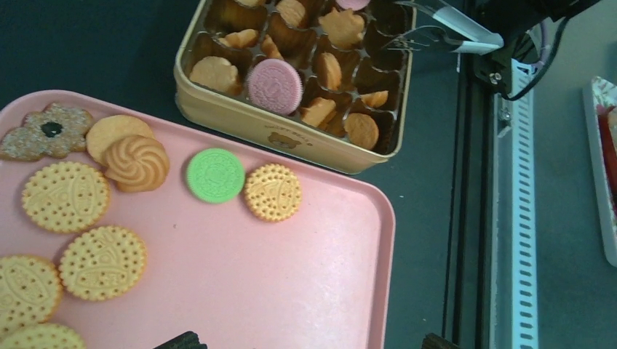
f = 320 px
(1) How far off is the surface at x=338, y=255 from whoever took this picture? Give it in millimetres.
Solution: The depth is 277 millimetres.
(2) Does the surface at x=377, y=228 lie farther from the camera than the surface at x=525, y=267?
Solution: no
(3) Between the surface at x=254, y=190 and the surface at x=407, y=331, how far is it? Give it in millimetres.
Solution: 190 millimetres
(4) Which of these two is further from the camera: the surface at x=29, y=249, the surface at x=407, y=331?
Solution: The surface at x=407, y=331 is more distant.
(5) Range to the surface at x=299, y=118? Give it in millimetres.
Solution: Close to 235 millimetres.
